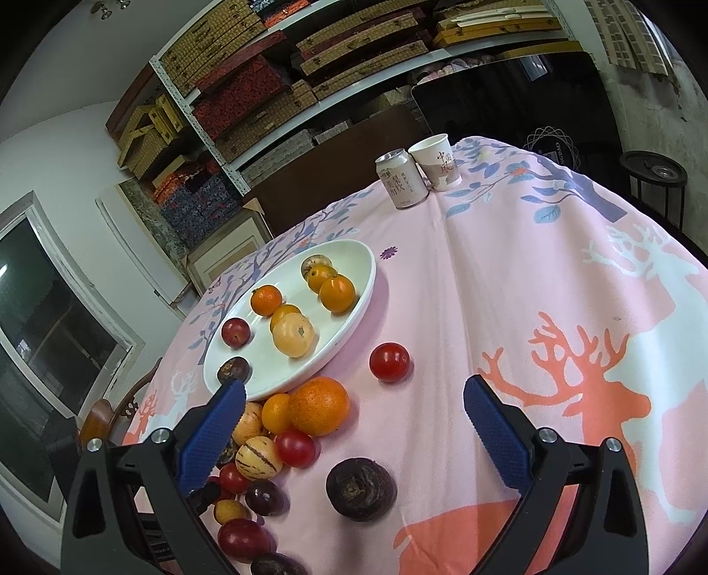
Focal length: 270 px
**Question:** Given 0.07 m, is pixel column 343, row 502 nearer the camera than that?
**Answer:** no

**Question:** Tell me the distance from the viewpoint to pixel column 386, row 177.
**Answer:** 0.401 m

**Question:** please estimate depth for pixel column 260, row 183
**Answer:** 1.165 m

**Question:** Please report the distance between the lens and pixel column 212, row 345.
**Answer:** 0.344 m

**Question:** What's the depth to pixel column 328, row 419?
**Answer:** 0.175 m

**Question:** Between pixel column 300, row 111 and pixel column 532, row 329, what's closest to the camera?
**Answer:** pixel column 532, row 329

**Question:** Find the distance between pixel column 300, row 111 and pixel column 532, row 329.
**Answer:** 1.217 m

